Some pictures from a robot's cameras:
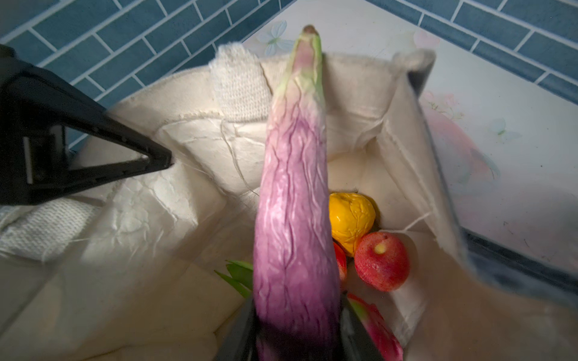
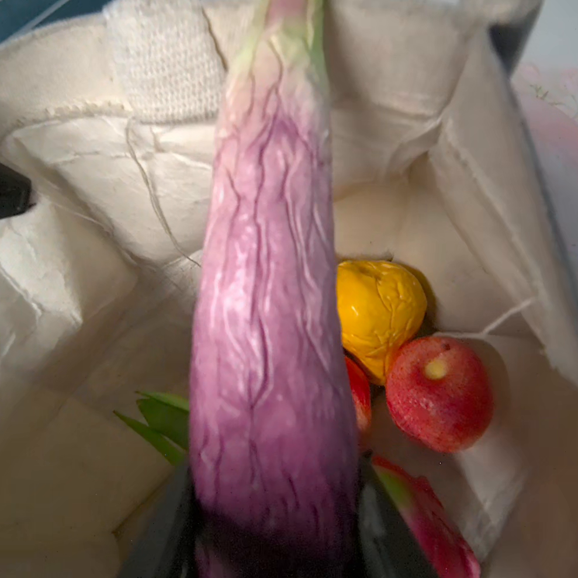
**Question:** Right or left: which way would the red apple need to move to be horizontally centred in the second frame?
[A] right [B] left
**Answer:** B

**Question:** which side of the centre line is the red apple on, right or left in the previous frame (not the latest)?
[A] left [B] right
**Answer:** B

